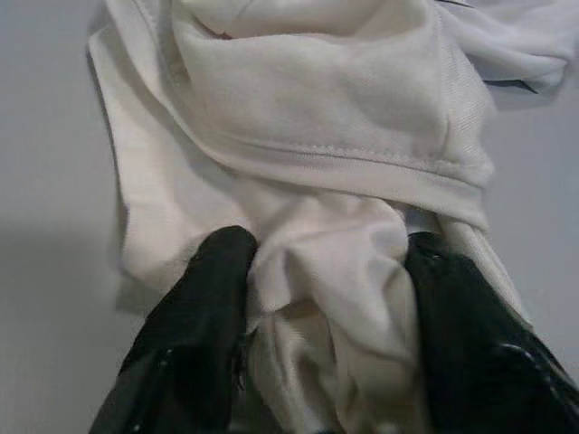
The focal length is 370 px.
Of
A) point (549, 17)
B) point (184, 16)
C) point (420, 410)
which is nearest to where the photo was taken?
point (420, 410)

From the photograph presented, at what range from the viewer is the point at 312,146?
90 millimetres

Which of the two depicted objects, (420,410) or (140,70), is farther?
(140,70)

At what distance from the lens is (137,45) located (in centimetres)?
11.8

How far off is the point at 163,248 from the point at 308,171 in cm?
4.9

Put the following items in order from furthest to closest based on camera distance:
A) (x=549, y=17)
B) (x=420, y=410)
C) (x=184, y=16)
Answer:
(x=549, y=17), (x=184, y=16), (x=420, y=410)

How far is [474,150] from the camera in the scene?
0.11 metres

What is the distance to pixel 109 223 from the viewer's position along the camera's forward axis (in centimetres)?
10.6

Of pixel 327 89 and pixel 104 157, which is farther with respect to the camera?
pixel 104 157

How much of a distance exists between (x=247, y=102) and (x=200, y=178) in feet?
0.09

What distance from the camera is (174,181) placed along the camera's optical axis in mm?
108

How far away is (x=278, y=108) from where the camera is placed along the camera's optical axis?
89mm

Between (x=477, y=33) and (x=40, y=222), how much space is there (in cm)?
16.6

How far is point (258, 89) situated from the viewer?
9.4 centimetres

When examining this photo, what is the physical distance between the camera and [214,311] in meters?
0.07

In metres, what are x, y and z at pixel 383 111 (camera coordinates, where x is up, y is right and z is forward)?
(0.026, 0.022, 0.086)

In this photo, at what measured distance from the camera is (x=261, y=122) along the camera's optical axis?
0.09 m

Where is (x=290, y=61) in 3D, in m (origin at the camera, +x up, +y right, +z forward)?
(0.040, 0.000, 0.091)

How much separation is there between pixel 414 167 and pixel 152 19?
3.59 inches

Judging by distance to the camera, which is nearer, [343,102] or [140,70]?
[343,102]

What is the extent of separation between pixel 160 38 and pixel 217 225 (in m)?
0.06

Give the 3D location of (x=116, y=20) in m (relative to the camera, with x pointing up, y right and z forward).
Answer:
(0.064, -0.056, 0.116)
